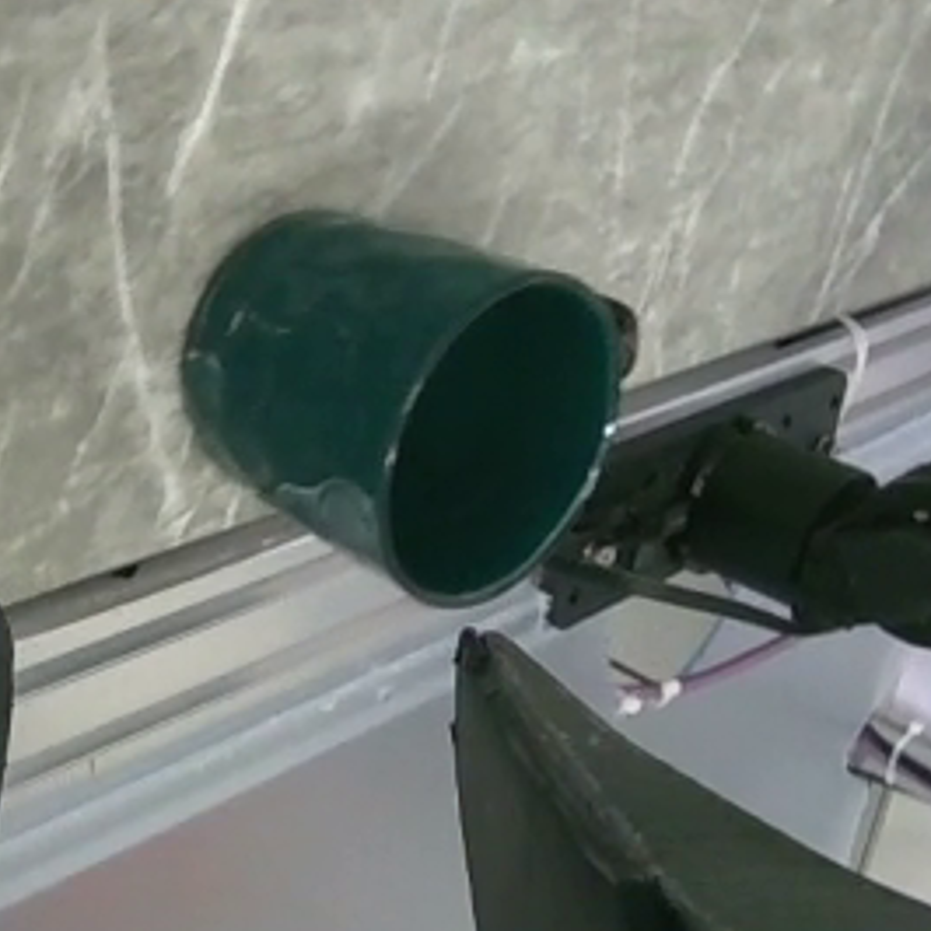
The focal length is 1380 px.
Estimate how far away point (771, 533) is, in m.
0.53
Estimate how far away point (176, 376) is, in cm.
37.6
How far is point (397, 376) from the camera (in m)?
0.32
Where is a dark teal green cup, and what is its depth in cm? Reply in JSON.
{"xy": [411, 390], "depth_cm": 31.4}
